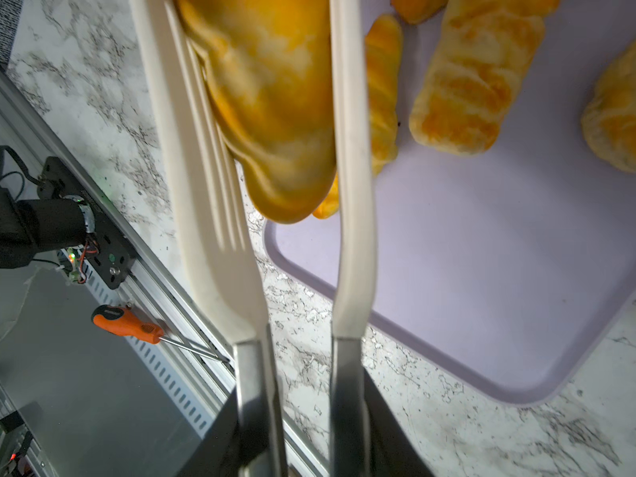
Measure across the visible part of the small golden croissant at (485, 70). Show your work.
Physical span ≈ 5.7 cm
Edges: (434, 53), (521, 82)
Apparent span = sqrt((521 - 434)^2 + (82 - 53)^2) = 92 px
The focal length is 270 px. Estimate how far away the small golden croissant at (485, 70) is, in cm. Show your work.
Distance = focal length * physical span / apparent span = 270 * 5.7 / 92 = 16.7 cm
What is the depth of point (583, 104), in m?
0.18
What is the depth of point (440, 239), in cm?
22.2
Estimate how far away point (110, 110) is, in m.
0.34
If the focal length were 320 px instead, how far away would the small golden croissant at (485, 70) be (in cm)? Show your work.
Distance = focal length * physical span / apparent span = 320 * 5.7 / 92 = 19.8 cm
